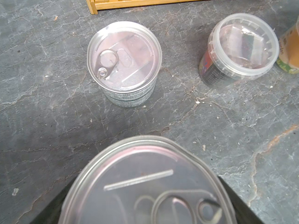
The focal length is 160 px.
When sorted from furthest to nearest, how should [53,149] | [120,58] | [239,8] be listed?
[239,8] → [53,149] → [120,58]

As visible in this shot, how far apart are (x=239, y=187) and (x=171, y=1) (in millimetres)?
255

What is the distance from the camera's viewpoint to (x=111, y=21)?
0.227 metres

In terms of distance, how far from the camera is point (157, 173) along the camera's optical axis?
0.079 metres

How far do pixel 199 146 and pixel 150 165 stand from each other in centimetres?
13.7

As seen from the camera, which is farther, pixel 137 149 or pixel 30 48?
pixel 30 48

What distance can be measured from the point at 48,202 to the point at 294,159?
11.79 inches

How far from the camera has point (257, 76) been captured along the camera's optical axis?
162mm

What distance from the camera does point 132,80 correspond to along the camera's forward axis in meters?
0.151

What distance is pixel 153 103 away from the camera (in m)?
0.208

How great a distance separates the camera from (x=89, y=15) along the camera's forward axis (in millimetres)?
227

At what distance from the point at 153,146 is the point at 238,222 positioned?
4.4 centimetres

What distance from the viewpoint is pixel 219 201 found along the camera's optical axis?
7.5 cm

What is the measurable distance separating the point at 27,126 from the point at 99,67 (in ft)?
0.414

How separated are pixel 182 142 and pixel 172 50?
0.124 m

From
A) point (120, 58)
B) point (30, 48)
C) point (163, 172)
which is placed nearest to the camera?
point (163, 172)

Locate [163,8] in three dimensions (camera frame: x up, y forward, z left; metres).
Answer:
(0.156, 0.238, -0.022)

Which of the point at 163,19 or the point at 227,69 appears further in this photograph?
the point at 163,19

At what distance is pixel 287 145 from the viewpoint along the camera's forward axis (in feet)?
0.687

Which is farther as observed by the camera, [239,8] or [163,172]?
[239,8]

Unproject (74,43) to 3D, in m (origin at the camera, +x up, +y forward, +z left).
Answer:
(0.094, 0.217, 0.109)

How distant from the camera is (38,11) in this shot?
0.730 ft

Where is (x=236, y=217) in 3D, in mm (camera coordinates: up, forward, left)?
(-40, 68, -35)
